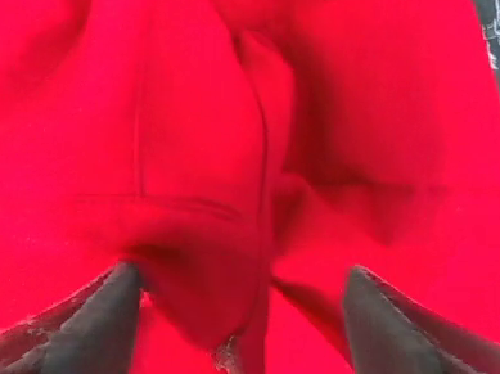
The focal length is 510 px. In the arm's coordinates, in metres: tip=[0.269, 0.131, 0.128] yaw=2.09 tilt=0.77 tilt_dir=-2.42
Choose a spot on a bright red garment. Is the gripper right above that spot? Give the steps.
Bright red garment: pixel (234, 95)
Spot straight below the gripper: (274, 234)
Gap right in the picture: about -0.016 m
Gap up in the picture: about 0.060 m
Picture right, in the arm's axes = (cos(yaw), sin(yaw)) = (cos(2.09), sin(2.09)) = (-0.496, 0.868)
Picture up, in the arm's axes = (-sin(yaw), cos(yaw)) = (-0.868, -0.496)
Move = gap right * picture right + gap up * picture up = -0.016 * (-0.496, 0.868) + 0.060 * (-0.868, -0.496) = (-0.044, -0.044) m
Target = tip + move = (0.269, 0.131) + (-0.044, -0.044) = (0.225, 0.087) m
Length of the move = sqrt((-0.044)^2 + (-0.044)^2) = 0.062 m
Lined up (within 0.02 m)? 0.062 >= 0.02, so no
